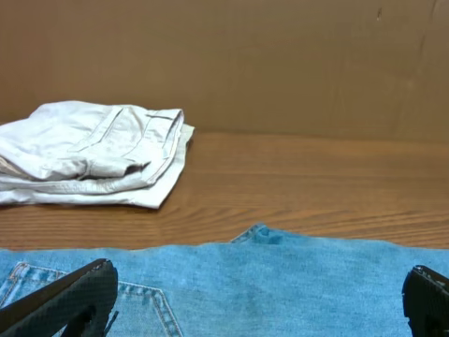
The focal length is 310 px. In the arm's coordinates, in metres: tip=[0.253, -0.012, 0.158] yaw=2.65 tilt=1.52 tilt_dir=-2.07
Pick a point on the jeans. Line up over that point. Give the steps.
Jeans: pixel (279, 284)
Spot straight below the gripper: below the image
Error right in the image ≈ 0.034 m
Error up in the image ≈ 0.141 m
Image right, in the arm's axes = (cos(yaw), sin(yaw)) = (cos(2.65), sin(2.65)) = (-0.882, 0.472)
Image up, in the arm's axes = (-sin(yaw), cos(yaw)) = (-0.472, -0.882)
Move = error right × image right + error up × image up = 0.034 × (-0.882, 0.472) + 0.141 × (-0.472, -0.882) = (-0.097, -0.108) m
New position = tip + move = (0.253, -0.012) + (-0.097, -0.108) = (0.156, -0.120) m
Distance to move = √((-0.097)² + (-0.108)²) = 0.145 m
Lined up already (within 0.02 m)? 0.145 ≥ 0.02, so no
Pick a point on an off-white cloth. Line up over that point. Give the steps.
Off-white cloth: pixel (88, 153)
Spot straight below the gripper: below the image
Error right in the image ≈ -0.227 m
Error up in the image ≈ 0.303 m
Image right, in the arm's axes = (cos(yaw), sin(yaw)) = (cos(2.65), sin(2.65)) = (-0.882, 0.472)
Image up, in the arm's axes = (-sin(yaw), cos(yaw)) = (-0.472, -0.882)
Move = error right × image right + error up × image up = -0.227 × (-0.882, 0.472) + 0.303 × (-0.472, -0.882) = (0.057, -0.374) m
New position = tip + move = (0.253, -0.012) + (0.057, -0.374) = (0.310, -0.386) m
Distance to move = √(0.057² + (-0.374)²) = 0.378 m
Lined up already (within 0.02 m)? 0.378 ≥ 0.02, so no
